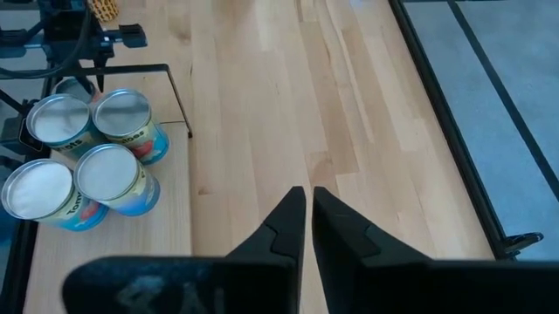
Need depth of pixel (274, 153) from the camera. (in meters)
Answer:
About 0.505 meters.
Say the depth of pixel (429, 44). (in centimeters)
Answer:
Roughly 184.5 centimeters from the viewpoint.
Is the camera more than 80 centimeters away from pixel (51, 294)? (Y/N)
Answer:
N
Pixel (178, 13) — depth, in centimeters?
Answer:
I'd estimate 61.1 centimeters.
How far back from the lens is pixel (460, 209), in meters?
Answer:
Roughly 0.501 meters.
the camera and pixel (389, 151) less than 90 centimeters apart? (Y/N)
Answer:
Y
